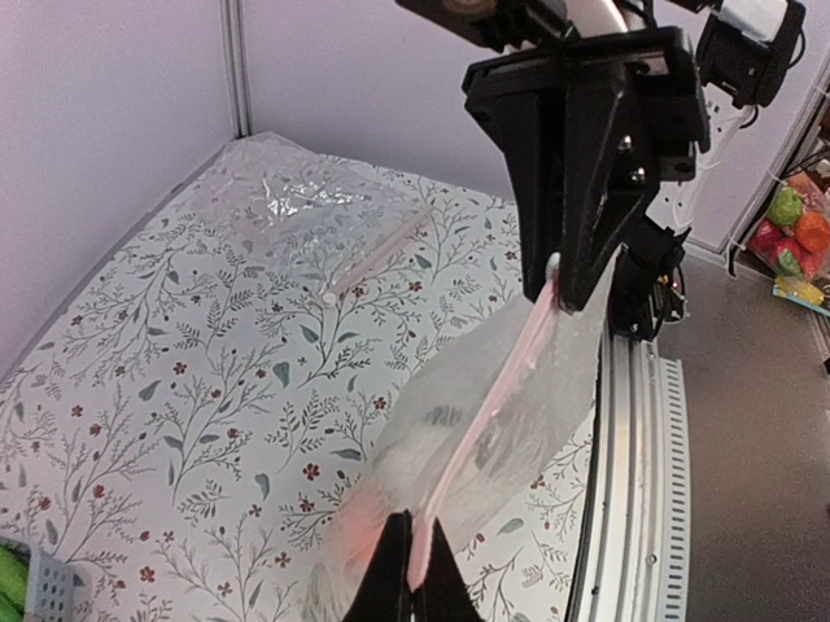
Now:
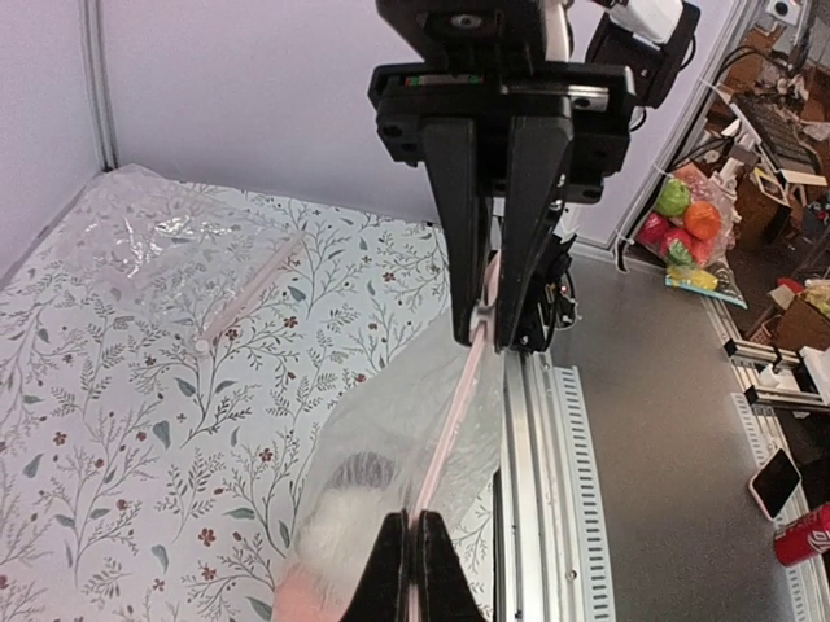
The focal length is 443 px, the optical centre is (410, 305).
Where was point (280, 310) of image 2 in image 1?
[406, 274]
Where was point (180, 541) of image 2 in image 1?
[285, 472]
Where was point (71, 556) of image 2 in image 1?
[174, 475]
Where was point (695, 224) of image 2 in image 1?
[806, 236]
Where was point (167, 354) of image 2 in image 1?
[294, 303]
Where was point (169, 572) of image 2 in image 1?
[268, 499]
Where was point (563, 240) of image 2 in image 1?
[676, 233]
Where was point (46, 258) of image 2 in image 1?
[180, 210]
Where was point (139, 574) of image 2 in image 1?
[238, 498]
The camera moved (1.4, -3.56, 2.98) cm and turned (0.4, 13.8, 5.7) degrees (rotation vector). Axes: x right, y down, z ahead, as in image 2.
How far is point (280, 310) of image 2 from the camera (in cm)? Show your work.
Same point in image 1: (406, 274)
Lens distortion: small
Without the rotation = (406, 274) rotated by (-0.4, -13.8, -5.7) degrees = (294, 282)
Parallax in y = 282 - 310 = -28 px
Pixels from centre = 282 - 305 = -23 px
Depth = (focal length * move down - pixels from centre * move ahead) / parallax = (443 * (-3.56) - (-23) * 2.98) / (-28) = (-1577.08 - (-68.54)) / (-28) = -1508.54 / (-28) = 53.9 cm
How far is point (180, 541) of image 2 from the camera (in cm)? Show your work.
Same point in image 1: (285, 472)
Lens distortion: too large to triangulate
Depth by eye: about 33.3 cm
